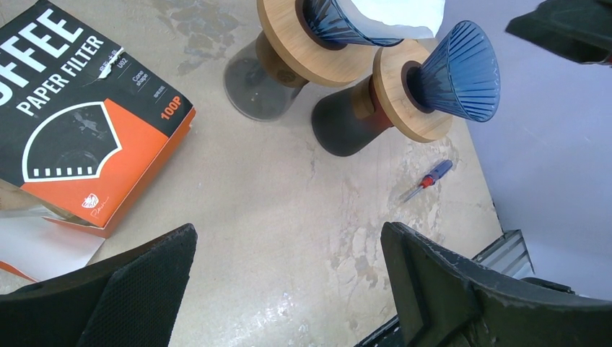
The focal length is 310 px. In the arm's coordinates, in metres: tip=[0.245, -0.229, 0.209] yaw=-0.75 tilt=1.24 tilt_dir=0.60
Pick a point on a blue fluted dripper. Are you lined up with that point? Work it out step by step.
Blue fluted dripper: at (460, 69)
Going straight down, the gripper lands at: (193, 255)
Offset right in the picture ~ 0.189 m
Offset up in the picture ~ 0.176 m
Picture right, in the arm's axes = (cos(yaw), sin(yaw)) = (cos(-0.75), sin(-0.75)) = (0.732, -0.682)
Picture up, in the arm's axes = (-sin(yaw), cos(yaw)) = (0.682, 0.732)
Move = offset right * picture right + offset up * picture up = 0.189 * (0.732, -0.682) + 0.176 * (0.682, 0.732) = (0.258, 0.000) m
Goal = tip + move = (0.245, -0.229) + (0.258, 0.000) = (0.503, -0.229) m
Length of the move = sqrt(0.258**2 + 0.000**2) = 0.258 m
Lined up (within 0.02 m)? 0.258 >= 0.02, so no
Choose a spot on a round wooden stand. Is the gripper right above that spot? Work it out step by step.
Round wooden stand: at (330, 68)
Going straight down, the gripper lands at: (193, 255)
Offset right in the picture ~ 0.060 m
Offset up in the picture ~ 0.149 m
Picture right, in the arm's axes = (cos(yaw), sin(yaw)) = (cos(-0.75), sin(-0.75)) = (0.732, -0.682)
Picture up, in the arm's axes = (-sin(yaw), cos(yaw)) = (0.682, 0.732)
Move = offset right * picture right + offset up * picture up = 0.060 * (0.732, -0.682) + 0.149 * (0.682, 0.732) = (0.146, 0.068) m
Goal = tip + move = (0.245, -0.229) + (0.146, 0.068) = (0.391, -0.161) m
Length of the move = sqrt(0.146**2 + 0.068**2) = 0.161 m
Lined up (within 0.02 m)? 0.161 >= 0.02, so no
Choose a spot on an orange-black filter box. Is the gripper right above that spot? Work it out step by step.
Orange-black filter box: at (96, 118)
Going straight down, the gripper lands at: (193, 255)
Offset right in the picture ~ -0.098 m
Offset up in the picture ~ 0.090 m
Picture right, in the arm's axes = (cos(yaw), sin(yaw)) = (cos(-0.75), sin(-0.75)) = (0.732, -0.682)
Picture up, in the arm's axes = (-sin(yaw), cos(yaw)) = (0.682, 0.732)
Move = offset right * picture right + offset up * picture up = -0.098 * (0.732, -0.682) + 0.090 * (0.682, 0.732) = (-0.010, 0.133) m
Goal = tip + move = (0.245, -0.229) + (-0.010, 0.133) = (0.235, -0.096) m
Length of the move = sqrt((-0.010)**2 + 0.133**2) = 0.133 m
Lined up (within 0.02 m)? 0.133 >= 0.02, so no
